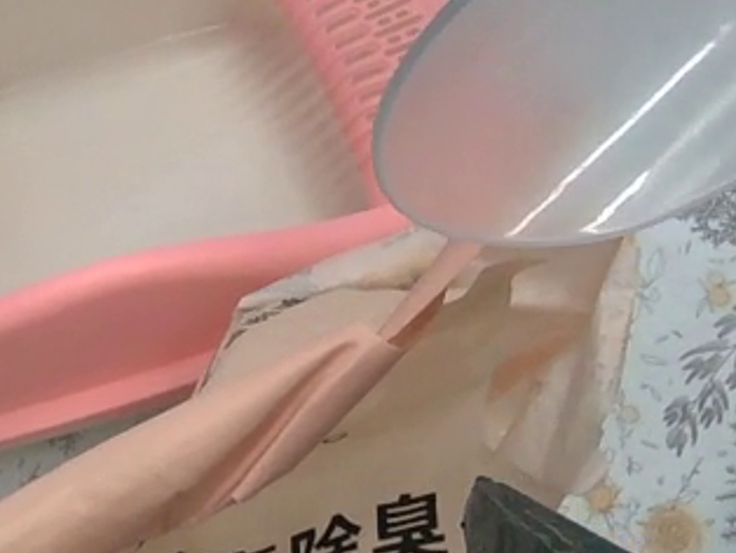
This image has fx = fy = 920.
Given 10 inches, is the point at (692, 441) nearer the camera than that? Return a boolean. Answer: false
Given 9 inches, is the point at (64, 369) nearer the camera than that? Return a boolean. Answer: false
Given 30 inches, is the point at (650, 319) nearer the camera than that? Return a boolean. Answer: true
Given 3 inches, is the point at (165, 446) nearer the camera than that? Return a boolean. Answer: false
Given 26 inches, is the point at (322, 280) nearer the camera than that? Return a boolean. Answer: true
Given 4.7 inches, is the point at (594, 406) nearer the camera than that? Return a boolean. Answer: false
